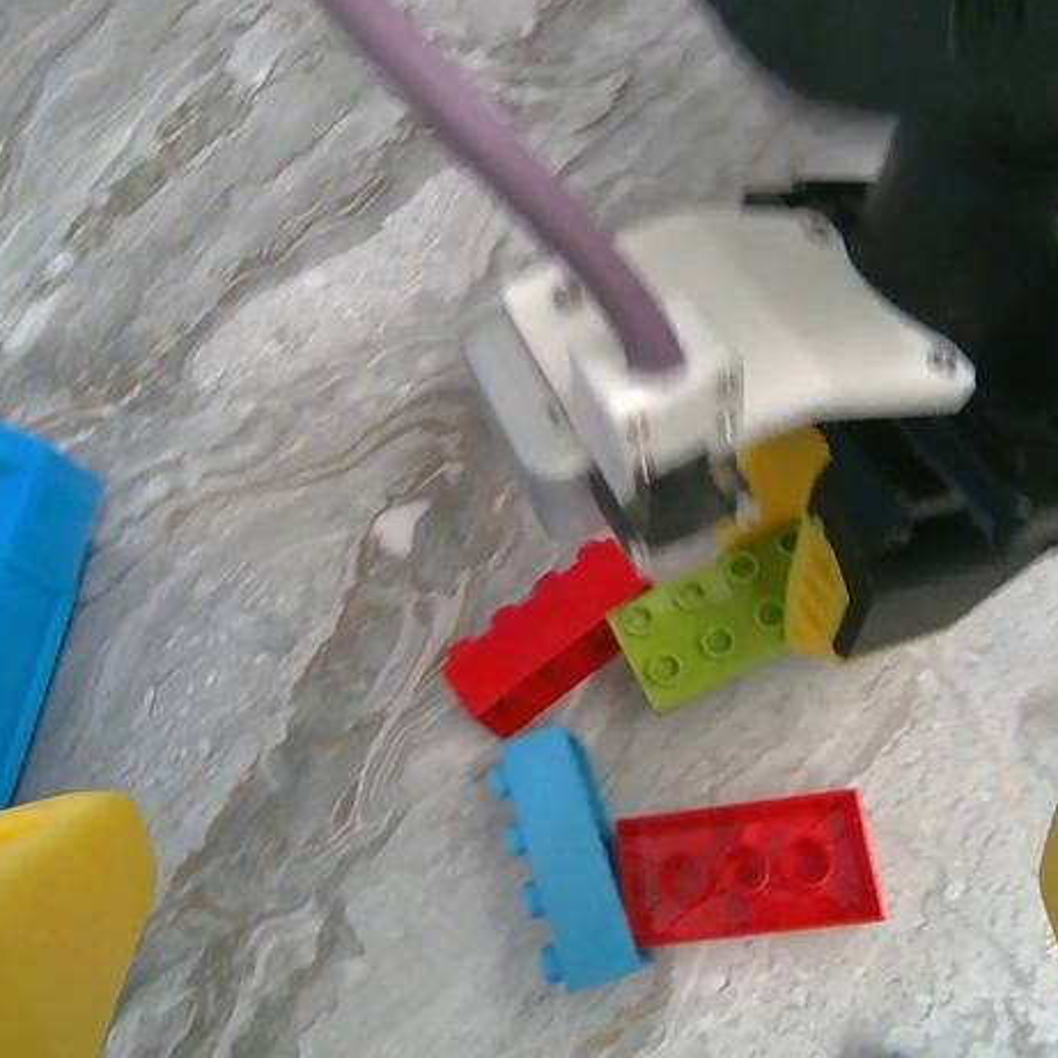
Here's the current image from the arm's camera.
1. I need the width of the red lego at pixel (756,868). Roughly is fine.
3 cm or so.
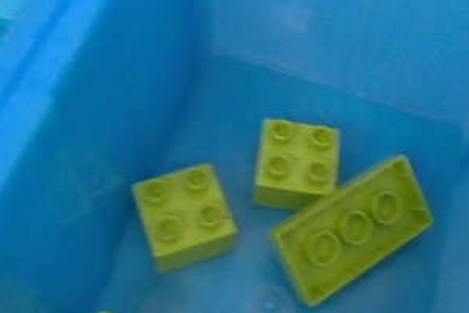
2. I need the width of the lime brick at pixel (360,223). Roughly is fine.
3 cm or so.
